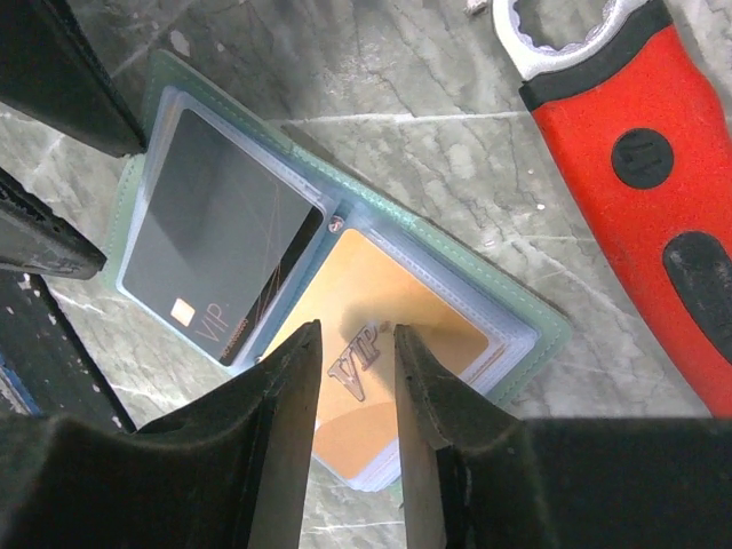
Along the gripper's pointing direction, how far is the fingertip plane from the red-handled adjustable wrench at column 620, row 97?
1.9 centimeters

Along the gripper's pointing direction, how far is the fingertip plane from the card holder at column 336, row 257?
2.0 centimeters

Left of the end effector or right of it, where's the red-handled adjustable wrench?
Right

Tell me the sideways distance I'd have to cover to line up with the card holder at column 336, row 257.
0.6 centimeters left

